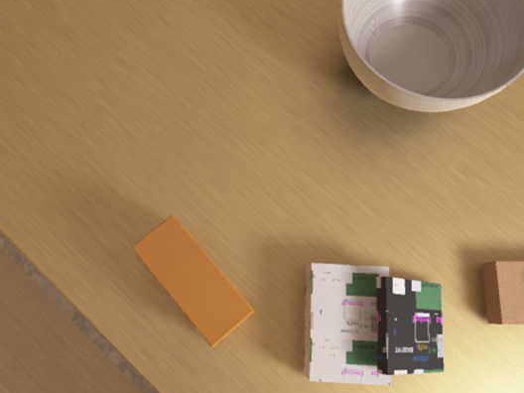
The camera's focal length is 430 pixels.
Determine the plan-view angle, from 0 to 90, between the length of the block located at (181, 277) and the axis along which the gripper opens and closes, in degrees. about 50°
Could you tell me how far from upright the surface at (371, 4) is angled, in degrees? about 42°
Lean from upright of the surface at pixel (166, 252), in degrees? about 90°
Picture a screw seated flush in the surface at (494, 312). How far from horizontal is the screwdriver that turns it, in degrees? about 0°
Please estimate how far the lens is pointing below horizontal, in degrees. about 74°
